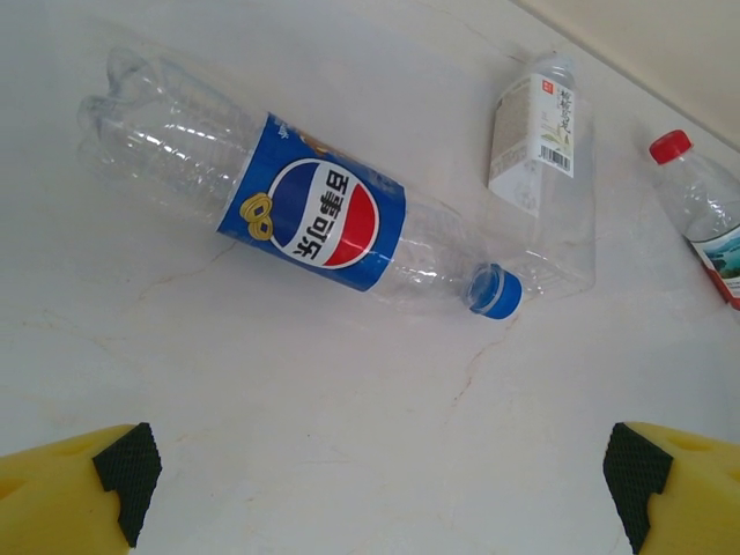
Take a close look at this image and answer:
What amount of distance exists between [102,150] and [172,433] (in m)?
0.122

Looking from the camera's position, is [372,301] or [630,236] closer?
[372,301]

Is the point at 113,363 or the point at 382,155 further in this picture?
the point at 382,155

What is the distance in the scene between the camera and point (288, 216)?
0.196 m

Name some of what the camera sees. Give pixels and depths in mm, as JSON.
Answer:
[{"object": "squarish white-labelled bottle", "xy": [544, 162], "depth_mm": 298}]

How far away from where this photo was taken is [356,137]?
0.288m

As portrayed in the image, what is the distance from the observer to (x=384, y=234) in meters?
0.214

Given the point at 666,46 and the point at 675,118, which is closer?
the point at 666,46

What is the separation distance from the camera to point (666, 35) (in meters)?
0.480

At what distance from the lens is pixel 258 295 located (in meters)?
0.231

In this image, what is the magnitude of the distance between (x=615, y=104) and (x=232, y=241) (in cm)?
43.0

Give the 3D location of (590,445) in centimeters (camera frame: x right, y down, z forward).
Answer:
(15.6, 12.0, 32.1)

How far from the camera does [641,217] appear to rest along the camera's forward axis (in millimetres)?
434

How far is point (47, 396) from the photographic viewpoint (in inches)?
7.03

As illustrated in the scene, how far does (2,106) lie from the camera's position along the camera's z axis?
0.644ft

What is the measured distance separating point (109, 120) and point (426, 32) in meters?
0.258

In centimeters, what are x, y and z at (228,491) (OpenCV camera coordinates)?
(-6.3, 9.6, 20.1)

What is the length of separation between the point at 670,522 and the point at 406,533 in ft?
0.626
